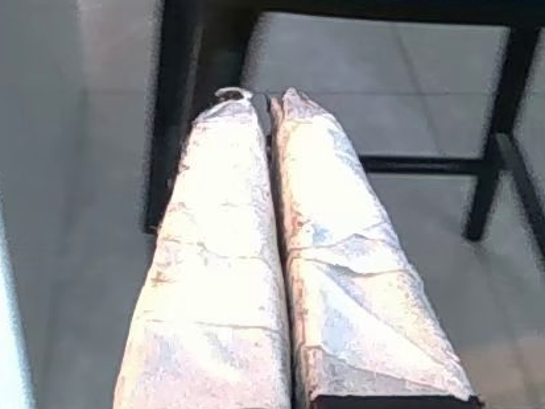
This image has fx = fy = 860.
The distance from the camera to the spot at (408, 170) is 38.4 in.
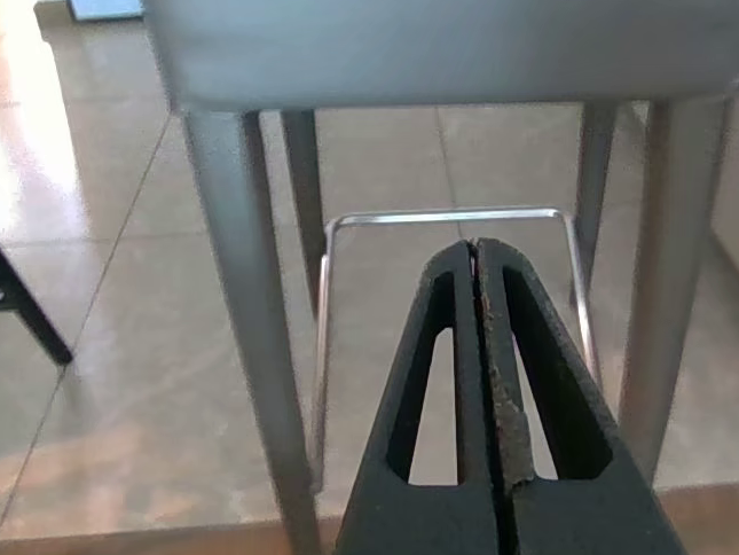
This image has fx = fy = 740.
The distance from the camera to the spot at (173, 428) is 38.1 in.
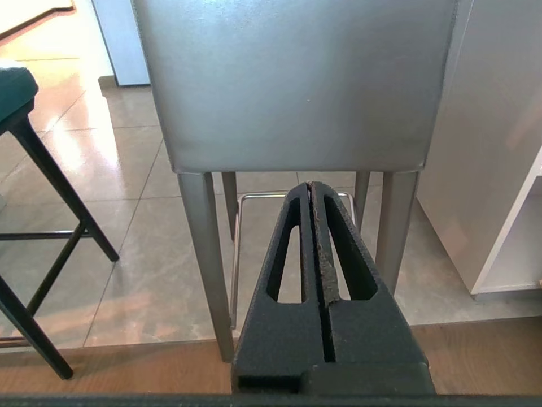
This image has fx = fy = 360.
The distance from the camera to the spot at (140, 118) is 73.7 in.
